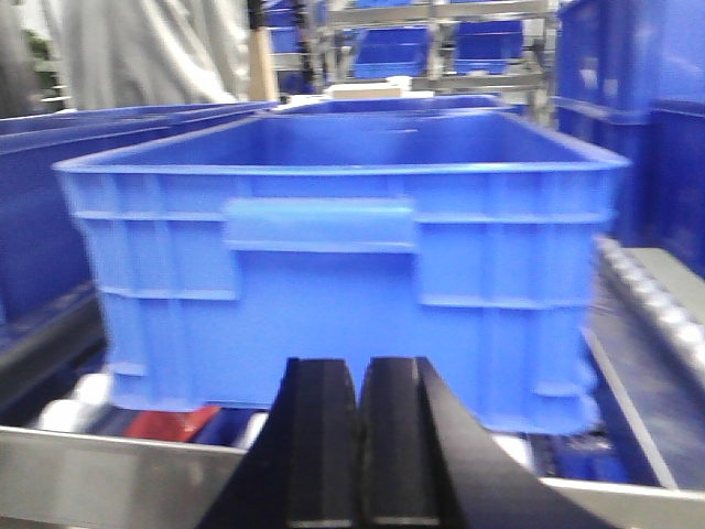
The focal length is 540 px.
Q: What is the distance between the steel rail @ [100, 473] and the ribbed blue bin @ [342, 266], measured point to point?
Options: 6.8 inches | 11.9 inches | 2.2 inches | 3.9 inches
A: 6.8 inches
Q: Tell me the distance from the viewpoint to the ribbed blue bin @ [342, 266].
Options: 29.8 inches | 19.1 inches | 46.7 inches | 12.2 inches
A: 12.2 inches
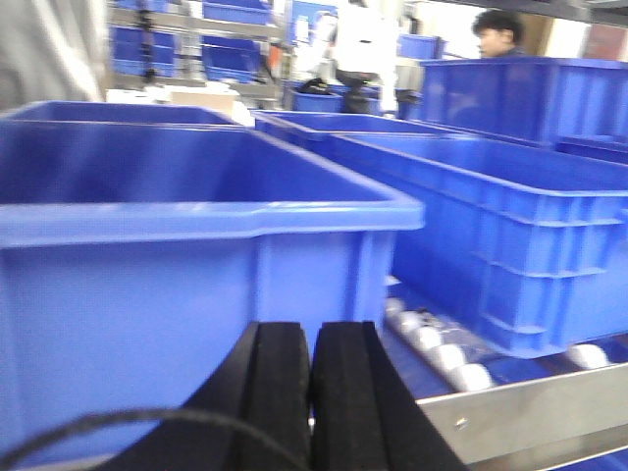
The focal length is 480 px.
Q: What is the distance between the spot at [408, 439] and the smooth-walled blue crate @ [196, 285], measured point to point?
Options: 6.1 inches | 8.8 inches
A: 8.8 inches
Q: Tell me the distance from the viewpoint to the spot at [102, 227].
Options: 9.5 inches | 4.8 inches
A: 9.5 inches
